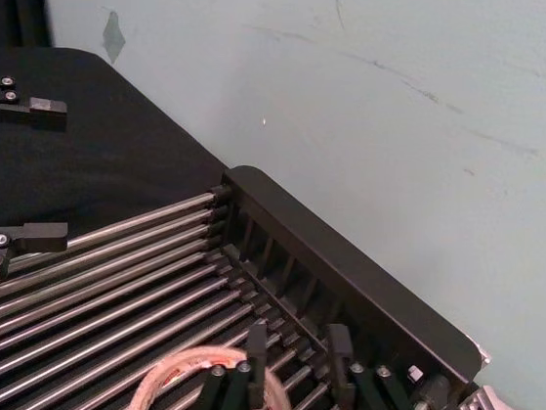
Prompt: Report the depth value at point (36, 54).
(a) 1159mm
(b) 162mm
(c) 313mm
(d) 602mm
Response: (d)

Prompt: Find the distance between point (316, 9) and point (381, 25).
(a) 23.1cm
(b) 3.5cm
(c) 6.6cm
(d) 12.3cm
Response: (c)

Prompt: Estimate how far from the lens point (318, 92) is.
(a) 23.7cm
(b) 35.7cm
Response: (b)

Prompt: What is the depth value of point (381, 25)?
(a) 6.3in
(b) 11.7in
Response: (b)

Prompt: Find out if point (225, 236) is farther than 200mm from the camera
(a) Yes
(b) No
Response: (a)

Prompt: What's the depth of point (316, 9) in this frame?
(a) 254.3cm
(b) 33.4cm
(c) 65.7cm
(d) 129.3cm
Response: (b)

